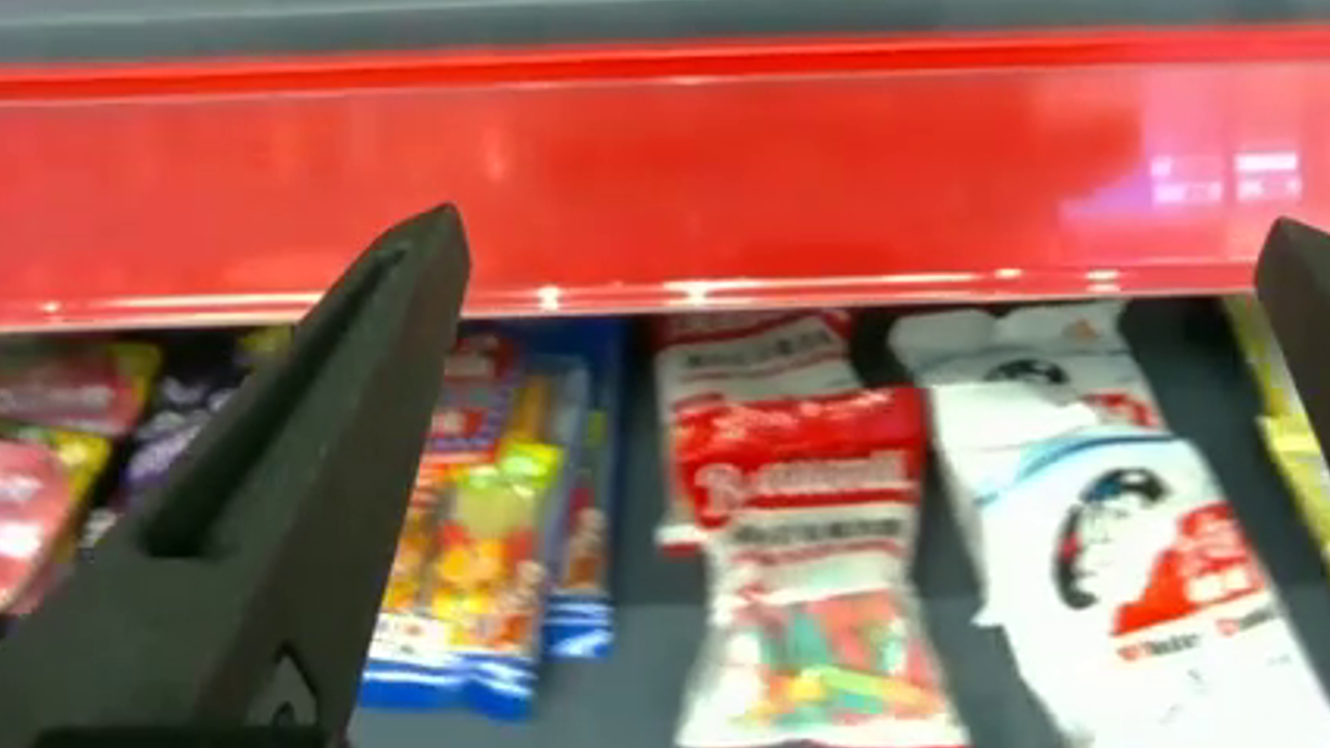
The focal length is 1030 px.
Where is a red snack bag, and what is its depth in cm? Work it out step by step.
Pixel: (818, 671)
Edges: (815, 399), (823, 746)
Size in pixels = √((823 − 815)² + (746 − 399)²) = 347 px
Real size ≈ 16.4 cm
Depth = focal length × real size ÷ size in pixels = 1030 × 16.4 ÷ 347 = 48.7 cm
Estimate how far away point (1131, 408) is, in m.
0.544
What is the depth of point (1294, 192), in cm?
15.1
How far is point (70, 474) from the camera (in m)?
0.541
